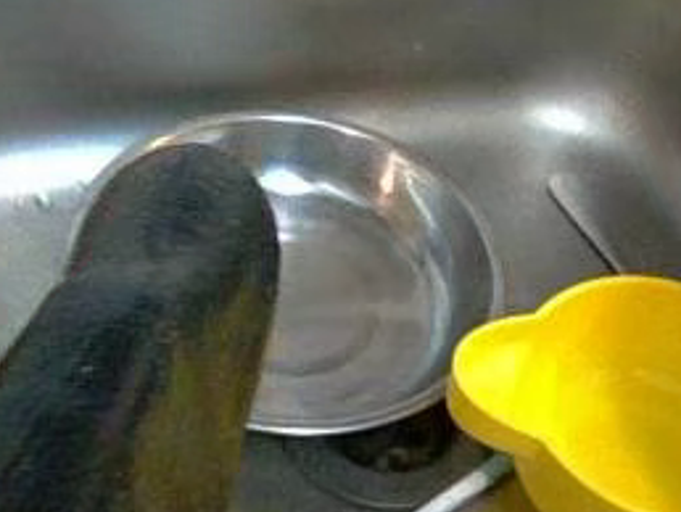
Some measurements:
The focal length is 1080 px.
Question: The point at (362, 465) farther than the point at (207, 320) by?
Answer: Around 11.7 in deeper.

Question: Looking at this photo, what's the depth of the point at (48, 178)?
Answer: That's 16.6 in.

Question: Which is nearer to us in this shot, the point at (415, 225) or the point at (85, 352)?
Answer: That's the point at (85, 352).

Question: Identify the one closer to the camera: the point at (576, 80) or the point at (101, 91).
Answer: The point at (101, 91) is closer to the camera.

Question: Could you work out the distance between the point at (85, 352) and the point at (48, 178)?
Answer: I'd say 14.3 in.

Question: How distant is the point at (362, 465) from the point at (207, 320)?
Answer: Looks like 12.0 in.

